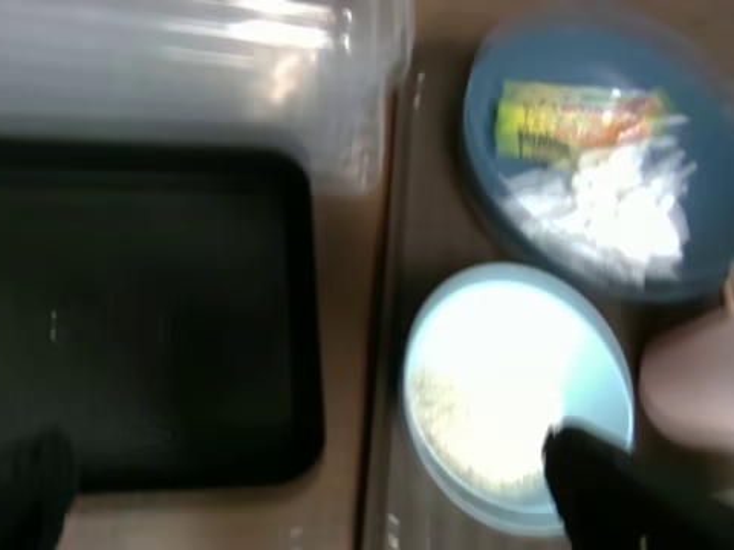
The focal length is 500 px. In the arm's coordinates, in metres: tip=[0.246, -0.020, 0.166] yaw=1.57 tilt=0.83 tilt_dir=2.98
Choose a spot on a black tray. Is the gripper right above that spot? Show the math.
Black tray: at (63, 283)
Where the gripper would land: (247, 456)
Error right in the image ≈ -0.105 m
Error up in the image ≈ 0.089 m
Image right, in the arm's axes = (cos(yaw), sin(yaw)) = (cos(1.57), sin(1.57)) = (0.001, 1.000)
Image up, in the arm's axes = (-sin(yaw), cos(yaw)) = (-1.000, 0.001)
Move = error right × image right + error up × image up = -0.105 × (0.001, 1.000) + 0.089 × (-1.000, 0.001) = (-0.089, -0.105) m
Goal = tip + move = (0.246, -0.020) + (-0.089, -0.105) = (0.157, -0.125) m
Length of the move = √((-0.089)² + (-0.105)²) = 0.138 m
Lined up (within 0.02 m)? 0.138 ≥ 0.02, so no
